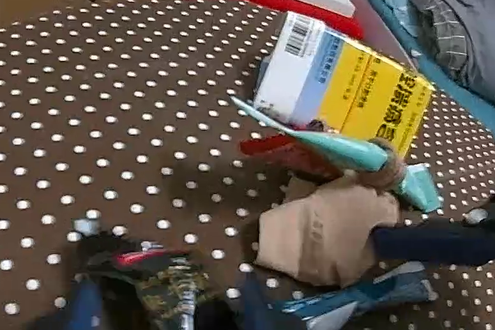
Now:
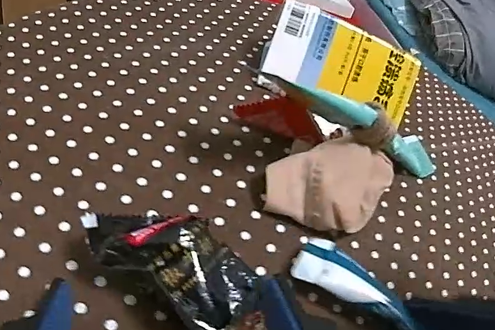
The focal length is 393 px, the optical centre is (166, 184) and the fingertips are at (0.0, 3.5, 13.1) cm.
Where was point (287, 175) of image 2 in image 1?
[283, 225]
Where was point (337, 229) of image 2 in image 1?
[334, 284]
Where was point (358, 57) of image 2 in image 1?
[365, 81]
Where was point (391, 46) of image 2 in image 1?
[400, 67]
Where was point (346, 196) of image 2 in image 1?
[347, 251]
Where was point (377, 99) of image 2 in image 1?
[384, 127]
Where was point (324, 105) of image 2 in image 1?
[329, 151]
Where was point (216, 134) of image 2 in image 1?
[204, 170]
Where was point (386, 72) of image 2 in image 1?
[395, 97]
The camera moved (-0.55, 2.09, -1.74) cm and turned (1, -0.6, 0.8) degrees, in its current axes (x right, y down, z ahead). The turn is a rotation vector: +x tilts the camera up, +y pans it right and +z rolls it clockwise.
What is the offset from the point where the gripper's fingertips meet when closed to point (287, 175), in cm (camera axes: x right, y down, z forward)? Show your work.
Match in image 1: (283, 225)
Lens distortion: small
With the camera's turn undone = (283, 225) rotated by (-1, 0.6, -0.8) degrees = (288, 230)
Disparity in y = 230 - 175 = 55 px
Pixels from centre = 230 - 184 = 46 px
Depth = (focal length * move down - pixels from centre * move ahead) / disparity = (393 * 2.09 - 46 * (-1.74)) / 55 = (821.37 - (-80.04)) / 55 = 901.41 / 55 = 16.4 cm
Right of the camera ≈ 5.3 cm
Down from the camera ≈ -0.4 cm
From the fingertips = (right, down, depth) - fingertips = (5.3, -0.4, 16.4) - (0.0, 3.5, 13.1) = (5.3, -3.9, 3.3) cm
If I closed now, would that point be between the fingertips? no
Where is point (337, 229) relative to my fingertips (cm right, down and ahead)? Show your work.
Match in image 1: (334, 284)
Lens distortion: too large to triangulate
Depth ≈ 15.2 cm
Right of the camera ≈ 7.2 cm
Down from the camera ≈ 1.9 cm
From the fingertips = (right, down, depth) - fingertips = (7.2, 1.9, 15.2) - (0.0, 3.5, 13.1) = (7.2, -1.6, 2.1) cm
If I closed now, would that point be between the fingertips? no
